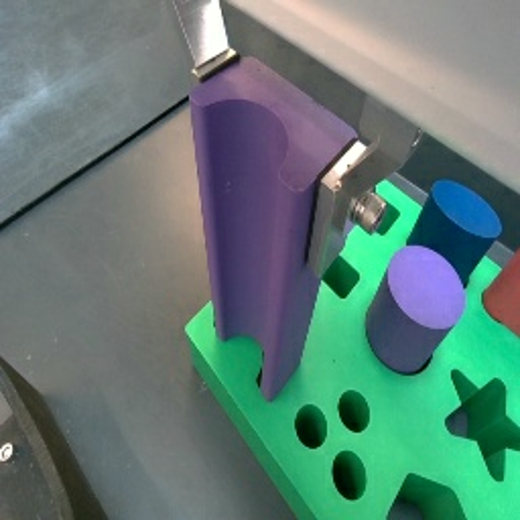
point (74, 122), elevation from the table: 33 mm
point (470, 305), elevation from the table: 49 mm
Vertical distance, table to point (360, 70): 231 mm
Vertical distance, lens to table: 270 mm
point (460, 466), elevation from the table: 50 mm
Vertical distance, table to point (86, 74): 55 mm
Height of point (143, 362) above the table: 0 mm
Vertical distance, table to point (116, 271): 0 mm
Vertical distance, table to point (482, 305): 49 mm
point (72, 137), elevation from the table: 26 mm
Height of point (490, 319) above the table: 49 mm
